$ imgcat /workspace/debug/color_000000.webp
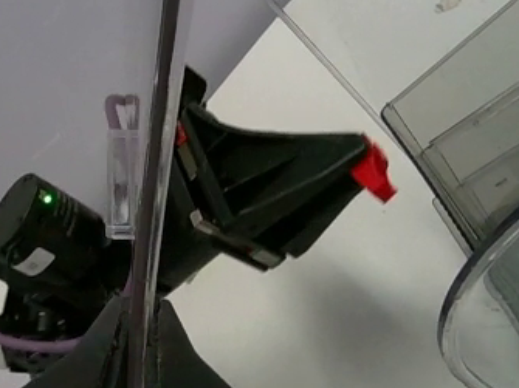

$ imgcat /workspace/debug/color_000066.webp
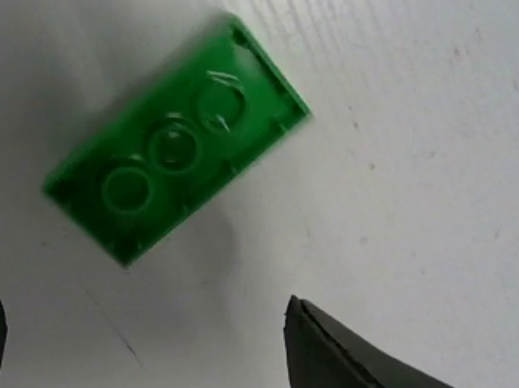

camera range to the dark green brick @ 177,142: 6.2 inches
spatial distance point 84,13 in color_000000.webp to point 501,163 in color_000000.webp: 23.1 inches
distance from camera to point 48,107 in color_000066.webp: 6.0 inches
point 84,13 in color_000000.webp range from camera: 31.6 inches
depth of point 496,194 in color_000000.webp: 16.9 inches
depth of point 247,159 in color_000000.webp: 14.1 inches
